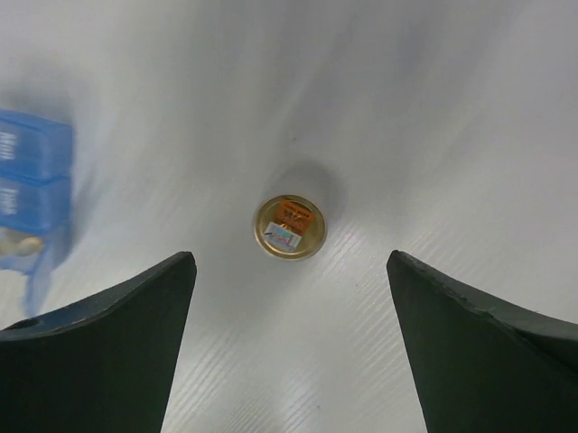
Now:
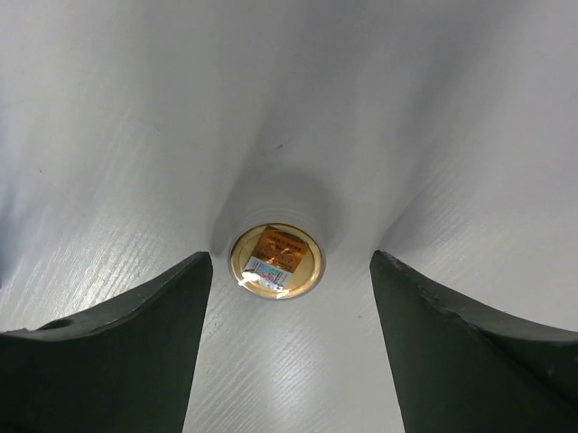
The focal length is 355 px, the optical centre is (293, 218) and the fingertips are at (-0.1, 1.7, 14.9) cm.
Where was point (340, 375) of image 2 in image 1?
[340, 343]
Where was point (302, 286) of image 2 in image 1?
[309, 249]
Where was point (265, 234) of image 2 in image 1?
[282, 203]
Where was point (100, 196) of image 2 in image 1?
[157, 179]
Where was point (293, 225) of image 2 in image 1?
[303, 197]
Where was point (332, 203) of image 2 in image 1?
[333, 183]
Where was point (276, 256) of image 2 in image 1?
[290, 221]
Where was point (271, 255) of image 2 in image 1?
[285, 220]
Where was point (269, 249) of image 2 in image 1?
[284, 215]
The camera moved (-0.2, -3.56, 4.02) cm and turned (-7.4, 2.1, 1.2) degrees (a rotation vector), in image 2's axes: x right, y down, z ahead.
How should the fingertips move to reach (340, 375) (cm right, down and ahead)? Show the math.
Same point in image 1: (340, 343)
Lens distortion: small
Corrected for the turn = (340, 343) rotated by (7.4, -2.1, -1.2) degrees = (327, 292)
Disparity in y = 292 - 375 = -83 px
Pixels from centre = 292 - 218 = 74 px
Depth = (focal length * move down - pixels from centre * move ahead) / disparity = (355 * (-3.56) - 74 * 4.02) / (-83) = (-1263.8 - 297.48) / (-83) = -1561.28 / (-83) = 18.8 cm
Right of the camera = (x - centre x) * depth / focal length = (340 - 293) * 18.8 / 355 = 2.5 cm
Down from the camera = (y - centre y) * depth / focal length = (375 - 218) * 18.8 / 355 = 8.3 cm
From the fingertips = (right, down, depth) - fingertips = (2.5, 8.3, 18.8) - (-0.1, 1.7, 14.9) = (2.6, 6.6, 3.9) cm
If I closed now, would that point be between the fingertips? no
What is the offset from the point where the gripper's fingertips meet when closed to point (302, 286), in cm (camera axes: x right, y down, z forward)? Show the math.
Same point in image 1: (309, 249)
Lens distortion: small
Corrected for the turn = (309, 249) rotated by (7.4, -2.1, -1.2) degrees = (296, 203)
Disparity in y = 203 - 286 = -83 px
Pixels from centre = 203 - 218 = -15 px
Depth = (focal length * move down - pixels from centre * move ahead) / disparity = (355 * (-3.56) - (-15) * 4.02) / (-83) = (-1263.8 - (-60.3)) / (-83) = -1203.5 / (-83) = 14.5 cm
Right of the camera = (x - centre x) * depth / focal length = (302 - 293) * 14.5 / 355 = 0.4 cm
Down from the camera = (y - centre y) * depth / focal length = (286 - 218) * 14.5 / 355 = 2.8 cm
From the fingertips = (right, down, depth) - fingertips = (0.4, 2.8, 14.5) - (-0.1, 1.7, 14.9) = (0.5, 1.1, -0.4) cm
If I closed now, would that point be between the fingertips? yes
